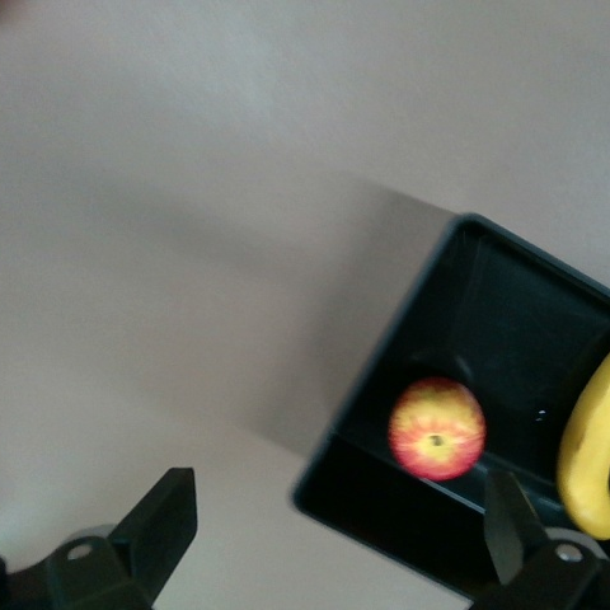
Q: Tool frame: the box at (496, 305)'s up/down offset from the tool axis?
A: Move 0.046 m up.
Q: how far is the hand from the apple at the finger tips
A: 0.207 m away.
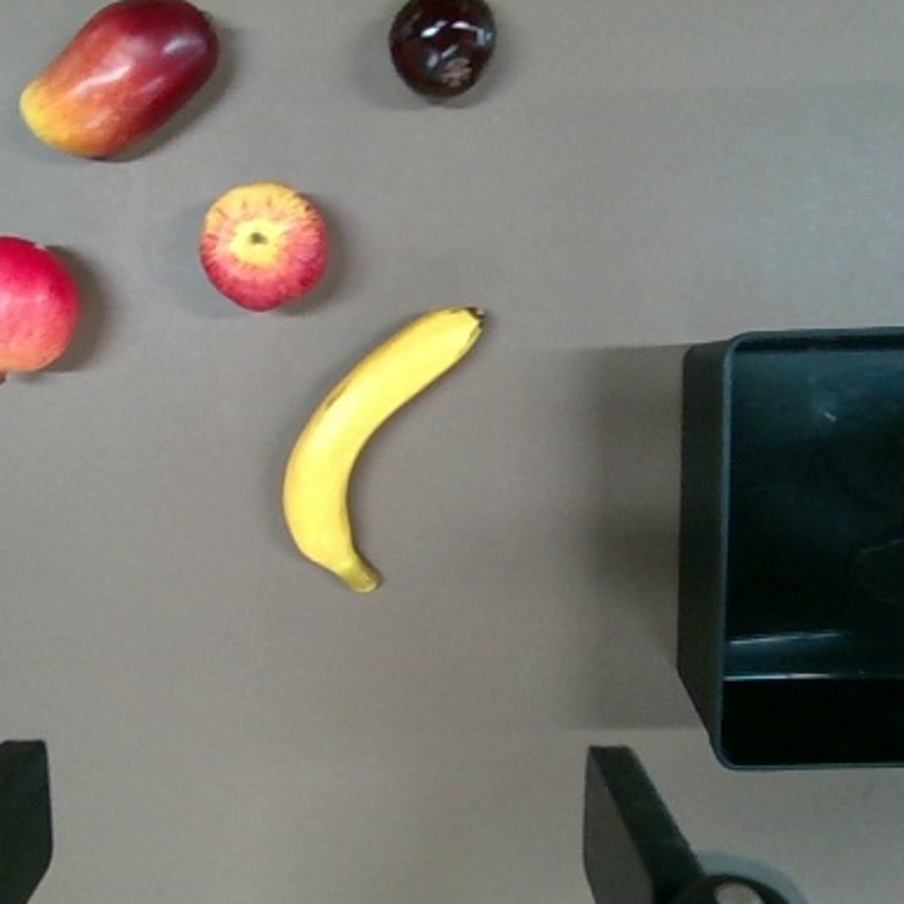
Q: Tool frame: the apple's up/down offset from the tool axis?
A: Move 0.144 m up.
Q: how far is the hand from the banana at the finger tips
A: 0.390 m away.
